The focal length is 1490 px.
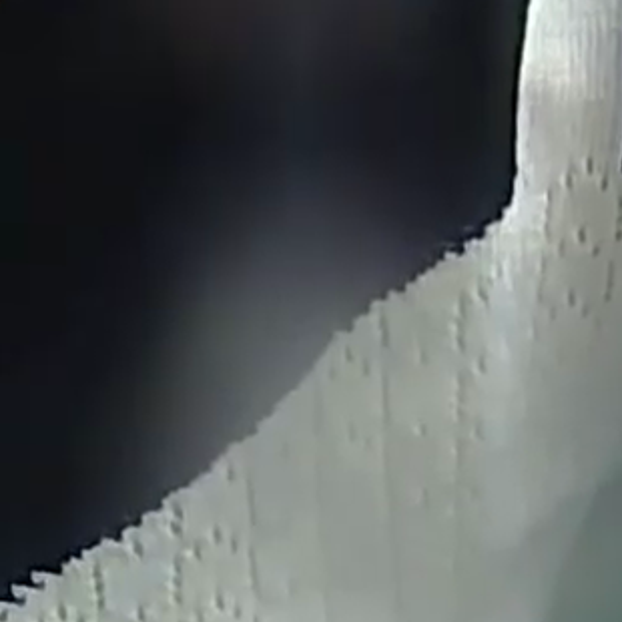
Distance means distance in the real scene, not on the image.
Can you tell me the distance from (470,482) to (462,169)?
5.0 centimetres

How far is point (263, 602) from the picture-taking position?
22.4 cm

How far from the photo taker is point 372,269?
21.7 cm

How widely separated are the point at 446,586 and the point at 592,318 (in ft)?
0.159

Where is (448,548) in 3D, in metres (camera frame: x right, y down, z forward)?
(0.022, 0.038, 0.235)

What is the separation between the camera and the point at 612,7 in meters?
0.217

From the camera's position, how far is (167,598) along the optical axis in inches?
8.62

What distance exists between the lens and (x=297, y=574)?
0.225 metres

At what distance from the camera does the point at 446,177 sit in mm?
214

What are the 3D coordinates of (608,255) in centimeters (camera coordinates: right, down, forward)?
(4.5, -0.8, 23.2)

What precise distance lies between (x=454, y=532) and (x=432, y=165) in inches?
2.32

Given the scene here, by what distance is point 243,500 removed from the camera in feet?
0.714

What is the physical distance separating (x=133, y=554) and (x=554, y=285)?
0.254ft

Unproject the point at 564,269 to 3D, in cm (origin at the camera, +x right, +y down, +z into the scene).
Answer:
(3.9, -0.6, 23.4)

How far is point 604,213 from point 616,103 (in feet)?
0.056

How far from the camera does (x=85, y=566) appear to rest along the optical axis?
0.707 ft

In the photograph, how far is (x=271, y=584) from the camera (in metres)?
0.223
